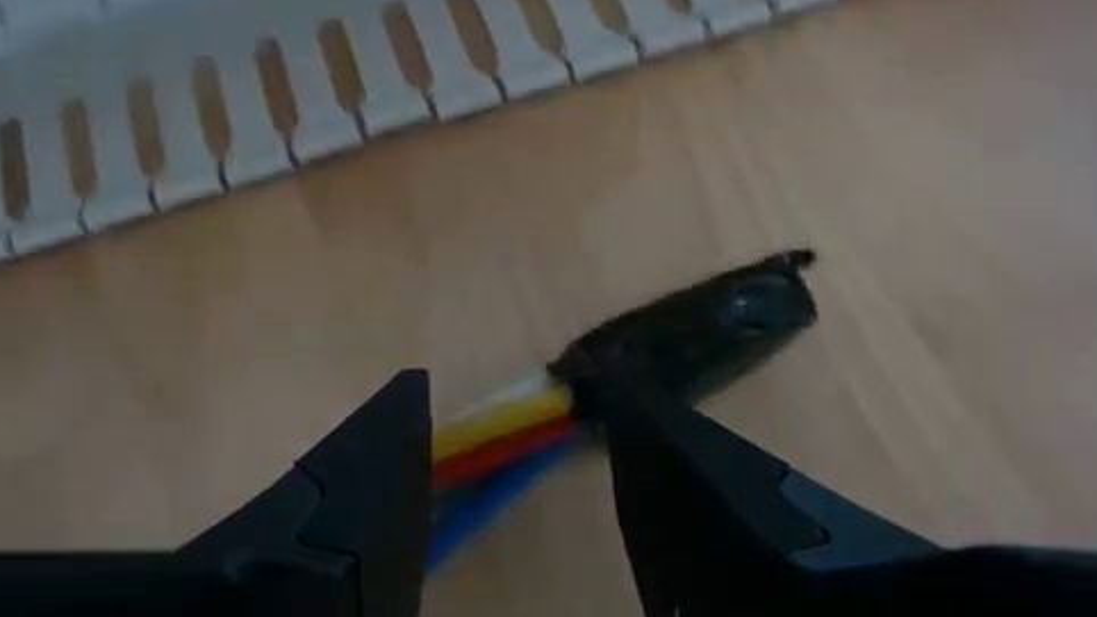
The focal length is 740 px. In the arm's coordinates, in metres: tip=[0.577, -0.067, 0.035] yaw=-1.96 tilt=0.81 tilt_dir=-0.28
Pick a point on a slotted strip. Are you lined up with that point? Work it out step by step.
Slotted strip: pixel (281, 78)
Spot straight below the gripper: (516, 428)
Offset right in the picture ~ -0.044 m
Offset up in the picture ~ 0.071 m
Picture right, in the arm's axes = (cos(yaw), sin(yaw)) = (cos(-1.96), sin(-1.96)) = (-0.379, -0.925)
Picture up, in the arm's axes = (-sin(yaw), cos(yaw)) = (0.925, -0.379)
Move = offset right * picture right + offset up * picture up = -0.044 * (-0.379, -0.925) + 0.071 * (0.925, -0.379) = (0.082, 0.014) m
Target = tip + move = (0.577, -0.067) + (0.082, 0.014) = (0.659, -0.053) m
Distance to move = sqrt(0.082**2 + 0.014**2) = 0.083 m
Lined up (within 0.02 m)? 0.083 >= 0.02, so no
